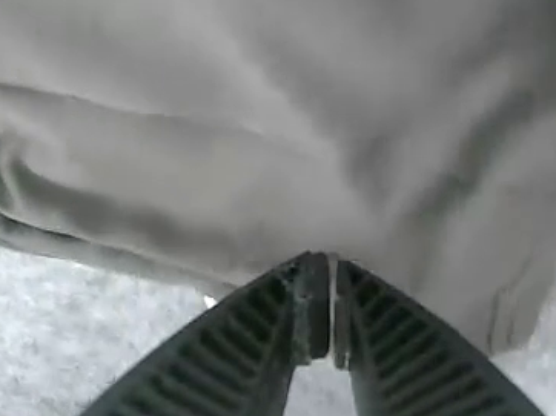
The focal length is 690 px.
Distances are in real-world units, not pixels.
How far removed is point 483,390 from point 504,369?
14.2 cm

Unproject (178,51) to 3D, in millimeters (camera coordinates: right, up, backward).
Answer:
(-26, 41, -186)

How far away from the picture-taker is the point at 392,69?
0.583 ft

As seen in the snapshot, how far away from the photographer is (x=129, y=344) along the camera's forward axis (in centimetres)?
24.8

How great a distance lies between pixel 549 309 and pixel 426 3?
0.106 meters

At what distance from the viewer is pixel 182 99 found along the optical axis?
19.3 centimetres

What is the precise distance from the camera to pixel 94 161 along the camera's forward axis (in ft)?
0.687

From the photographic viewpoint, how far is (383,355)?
10.6 cm

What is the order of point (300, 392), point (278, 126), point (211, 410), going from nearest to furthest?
point (211, 410) < point (278, 126) < point (300, 392)

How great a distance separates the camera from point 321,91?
185 millimetres

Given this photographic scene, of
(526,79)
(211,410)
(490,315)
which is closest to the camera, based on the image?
(211,410)

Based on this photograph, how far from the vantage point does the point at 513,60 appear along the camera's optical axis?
0.558 feet

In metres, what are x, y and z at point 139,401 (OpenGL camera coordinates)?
(-0.018, -0.025, -0.096)

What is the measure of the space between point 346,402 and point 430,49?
13.2 centimetres

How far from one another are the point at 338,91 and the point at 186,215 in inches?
2.46

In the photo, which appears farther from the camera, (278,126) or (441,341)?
(278,126)

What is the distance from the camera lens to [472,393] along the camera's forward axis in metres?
0.095

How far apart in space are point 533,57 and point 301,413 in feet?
0.489

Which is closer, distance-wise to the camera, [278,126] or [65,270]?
[278,126]

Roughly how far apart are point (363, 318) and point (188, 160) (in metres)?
0.101

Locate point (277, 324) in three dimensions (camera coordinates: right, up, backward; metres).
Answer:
(0.000, -0.019, -0.114)

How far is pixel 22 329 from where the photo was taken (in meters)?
0.252

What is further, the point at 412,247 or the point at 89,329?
the point at 89,329
